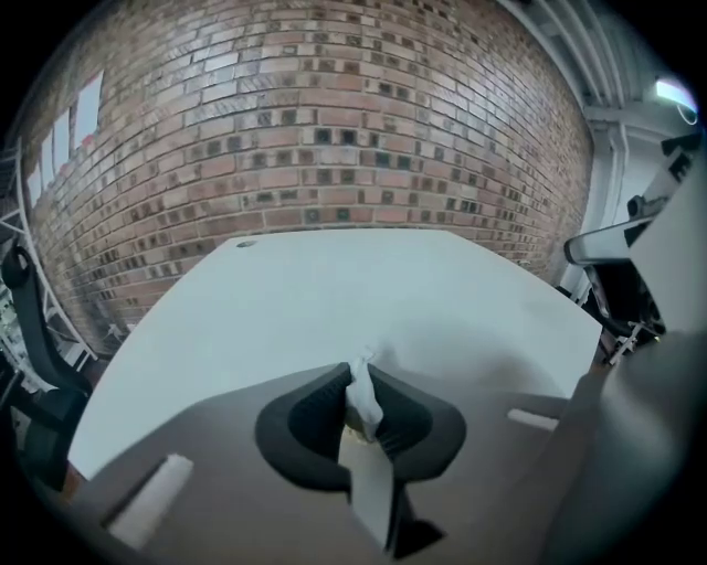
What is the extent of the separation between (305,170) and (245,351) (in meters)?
0.487

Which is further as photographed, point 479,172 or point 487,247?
point 487,247

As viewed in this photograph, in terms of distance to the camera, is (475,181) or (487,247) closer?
(475,181)

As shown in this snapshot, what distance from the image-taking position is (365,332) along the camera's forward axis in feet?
0.572

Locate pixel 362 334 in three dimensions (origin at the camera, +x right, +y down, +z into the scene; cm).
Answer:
(1.0, 5.6, 17.1)

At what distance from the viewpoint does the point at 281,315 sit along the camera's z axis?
0.191 meters

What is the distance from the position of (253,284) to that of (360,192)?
424mm

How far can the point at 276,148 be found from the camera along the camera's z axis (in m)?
0.371

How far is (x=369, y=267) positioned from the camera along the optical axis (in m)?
0.302

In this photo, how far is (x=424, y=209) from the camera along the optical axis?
56.7cm

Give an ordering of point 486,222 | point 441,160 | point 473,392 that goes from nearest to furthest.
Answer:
1. point 473,392
2. point 441,160
3. point 486,222

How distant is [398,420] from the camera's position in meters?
0.070

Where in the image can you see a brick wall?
(331, 121)

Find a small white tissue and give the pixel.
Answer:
(361, 402)

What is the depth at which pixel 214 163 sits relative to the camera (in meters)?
0.339

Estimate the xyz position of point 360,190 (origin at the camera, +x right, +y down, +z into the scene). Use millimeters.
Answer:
(24, -294, 490)

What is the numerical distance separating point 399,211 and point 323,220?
0.268 m

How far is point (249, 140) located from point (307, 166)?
7.46 inches

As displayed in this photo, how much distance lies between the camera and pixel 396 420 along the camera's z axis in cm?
7.2
